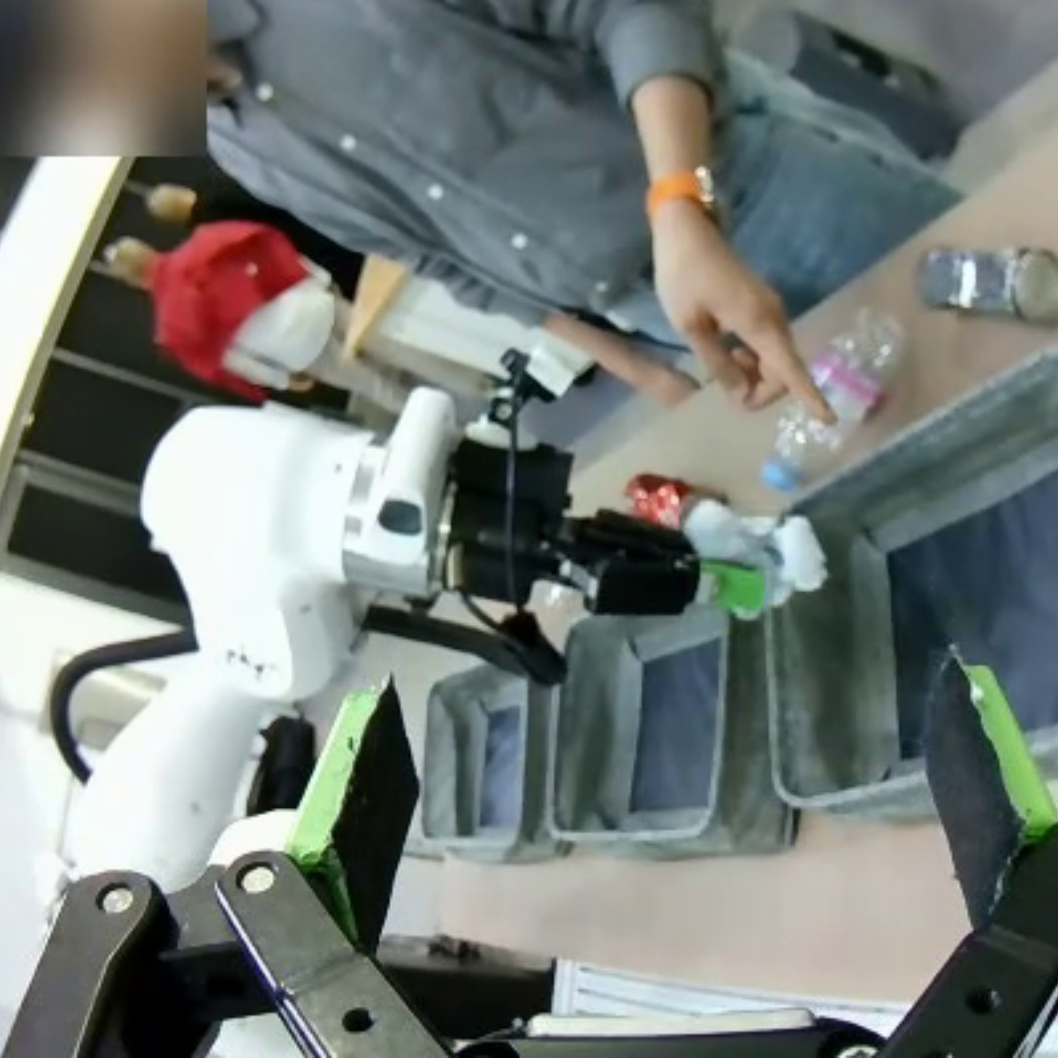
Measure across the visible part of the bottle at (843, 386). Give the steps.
True size ≈ 16.7 cm
Edge pixels: (764, 473), (898, 327)
Size in pixels = √((898 - 764)² + (473 - 327)²) = 198 px
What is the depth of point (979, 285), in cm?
63.4
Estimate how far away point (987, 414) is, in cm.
56.4
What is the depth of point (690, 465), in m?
1.017
